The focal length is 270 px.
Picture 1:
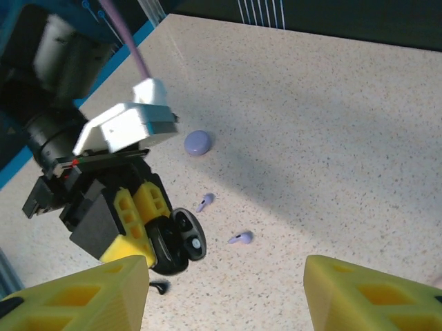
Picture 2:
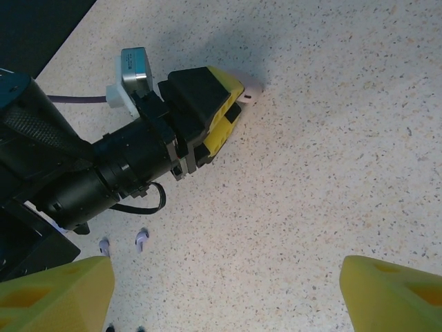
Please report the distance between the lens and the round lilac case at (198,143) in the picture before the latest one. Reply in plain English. The round lilac case at (198,143) in the picture before the latest one lies at roughly 476 mm from the camera.
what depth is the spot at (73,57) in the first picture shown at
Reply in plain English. From the lens, the spot at (73,57) in the first picture shown is about 210 mm away.
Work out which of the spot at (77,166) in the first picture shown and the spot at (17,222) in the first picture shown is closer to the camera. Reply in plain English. Of the spot at (77,166) in the first picture shown and the spot at (17,222) in the first picture shown, the one in front from the camera's view is the spot at (77,166) in the first picture shown.
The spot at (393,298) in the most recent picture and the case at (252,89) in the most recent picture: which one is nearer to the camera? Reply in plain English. Checking the spot at (393,298) in the most recent picture against the case at (252,89) in the most recent picture, the one with less depth is the spot at (393,298) in the most recent picture.
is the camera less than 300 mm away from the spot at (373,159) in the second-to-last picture No.
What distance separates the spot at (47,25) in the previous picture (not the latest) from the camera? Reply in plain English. Seen from the camera, the spot at (47,25) in the previous picture (not the latest) lies at a depth of 198 mm.
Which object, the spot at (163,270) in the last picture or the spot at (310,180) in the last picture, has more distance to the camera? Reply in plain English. Between the spot at (163,270) in the last picture and the spot at (310,180) in the last picture, the more distant from the lens is the spot at (163,270) in the last picture.
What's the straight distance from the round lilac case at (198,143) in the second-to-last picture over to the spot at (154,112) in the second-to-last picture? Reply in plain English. The distance separating the round lilac case at (198,143) in the second-to-last picture and the spot at (154,112) in the second-to-last picture is roughly 283 mm.
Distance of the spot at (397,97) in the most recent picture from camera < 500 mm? Yes.
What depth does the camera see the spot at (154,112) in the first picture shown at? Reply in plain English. The spot at (154,112) in the first picture shown appears at a camera distance of 193 mm.
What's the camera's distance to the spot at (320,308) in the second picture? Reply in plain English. The depth of the spot at (320,308) in the second picture is 262 mm.
